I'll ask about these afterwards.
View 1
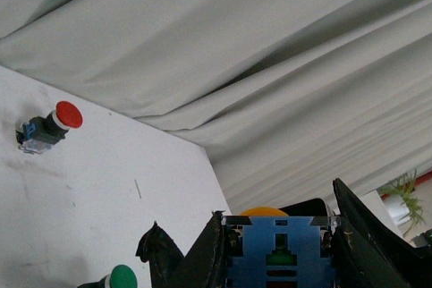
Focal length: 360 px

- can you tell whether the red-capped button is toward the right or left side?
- Left.
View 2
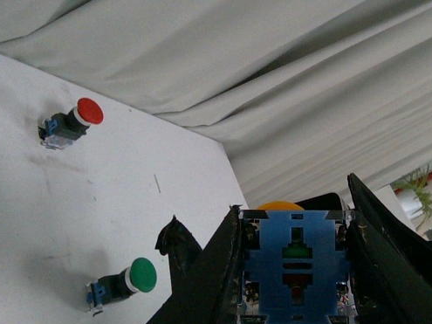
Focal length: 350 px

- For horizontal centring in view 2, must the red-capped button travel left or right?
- Right.
